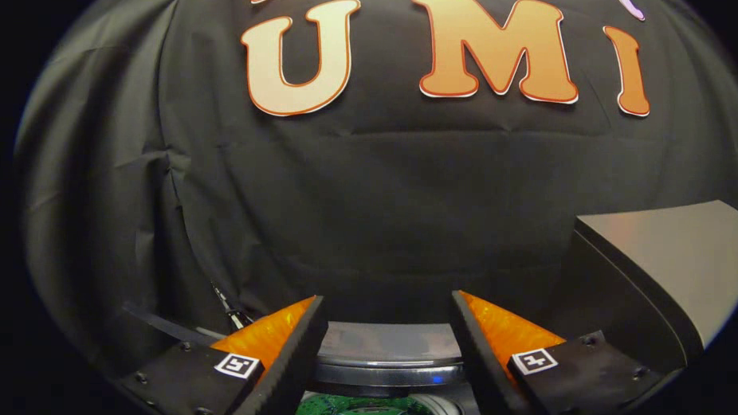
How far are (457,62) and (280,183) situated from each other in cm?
51.5

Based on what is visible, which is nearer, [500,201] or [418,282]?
[500,201]

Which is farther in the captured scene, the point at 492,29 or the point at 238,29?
the point at 238,29

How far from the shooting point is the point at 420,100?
469mm

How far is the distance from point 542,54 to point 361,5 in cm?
42.1

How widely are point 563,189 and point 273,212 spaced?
2.372 feet

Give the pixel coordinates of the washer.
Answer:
[390,354]

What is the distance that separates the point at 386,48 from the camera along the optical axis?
17.41 inches

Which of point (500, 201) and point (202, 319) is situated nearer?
point (500, 201)

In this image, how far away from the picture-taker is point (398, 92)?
0.472 metres

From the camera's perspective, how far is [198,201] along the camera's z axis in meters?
0.637

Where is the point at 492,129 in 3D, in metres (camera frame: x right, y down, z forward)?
(0.245, -0.179, 0.461)

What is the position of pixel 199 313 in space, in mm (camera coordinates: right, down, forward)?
(-574, 410, 670)

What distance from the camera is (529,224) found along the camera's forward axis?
1.709 ft

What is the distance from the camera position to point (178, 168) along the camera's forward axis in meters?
0.575

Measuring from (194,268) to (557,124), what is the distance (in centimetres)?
105.4

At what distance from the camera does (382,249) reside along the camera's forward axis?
0.625 metres

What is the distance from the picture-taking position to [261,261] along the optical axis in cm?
76.1

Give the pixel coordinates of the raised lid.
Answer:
(677, 266)
